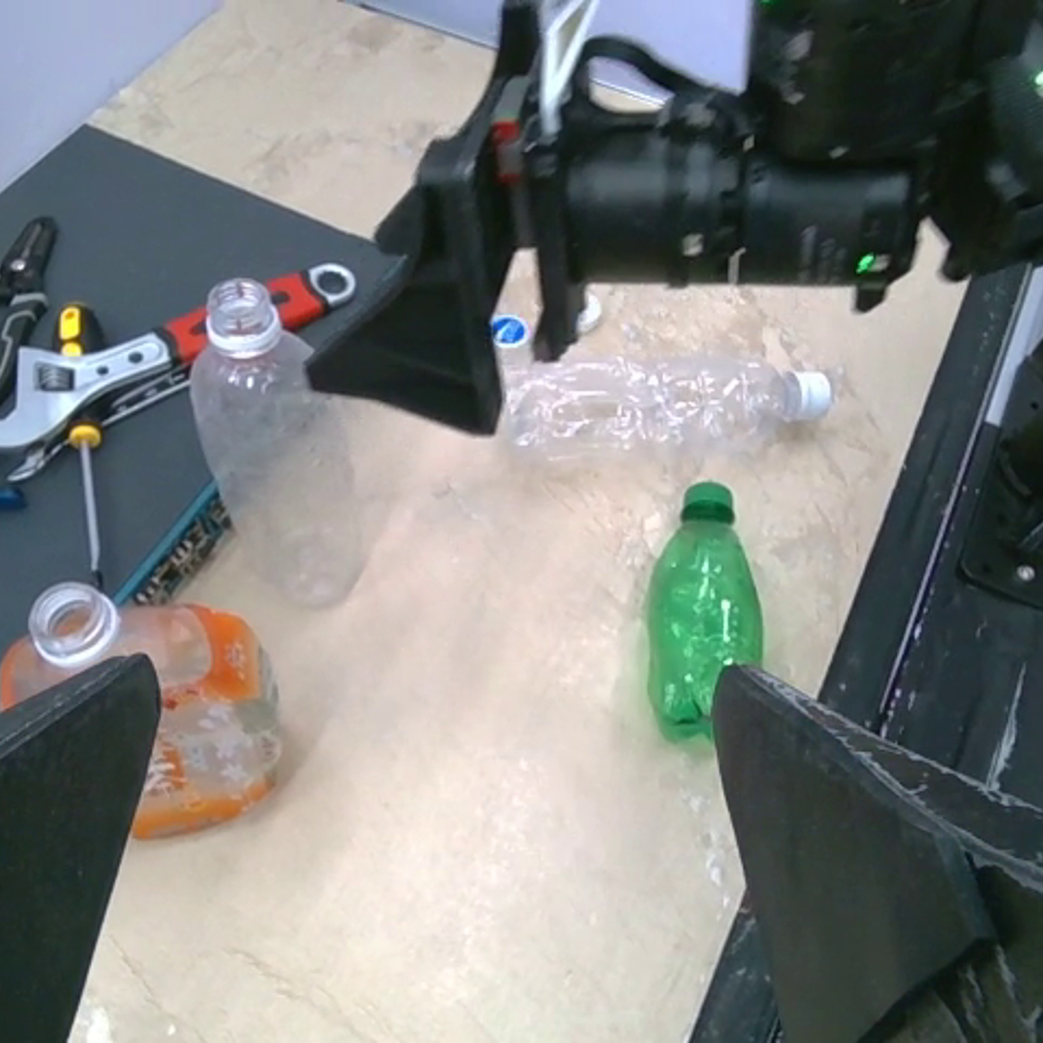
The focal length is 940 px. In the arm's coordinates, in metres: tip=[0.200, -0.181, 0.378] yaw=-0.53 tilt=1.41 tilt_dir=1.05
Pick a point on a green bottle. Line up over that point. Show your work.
Green bottle: at (700, 598)
Going straight down, the gripper lands at: (477, 976)
Offset right in the picture ≈ 0.124 m
Offset up in the picture ≈ 0.185 m
Picture right, in the arm's axes = (cos(yaw), sin(yaw)) = (cos(-0.53), sin(-0.53)) = (0.863, -0.506)
Picture up, in the arm's axes = (-sin(yaw), cos(yaw)) = (0.506, 0.863)
Move = offset right × picture right + offset up × picture up = 0.124 × (0.863, -0.506) + 0.185 × (0.506, 0.863) = (0.201, 0.097) m
Target = tip + move = (0.200, -0.181) + (0.201, 0.097) = (0.401, -0.084) m
Length of the move = √(0.201² + 0.097²) = 0.223 m
Already lined up (within 0.02 m)? 0.223 ≥ 0.02, so no
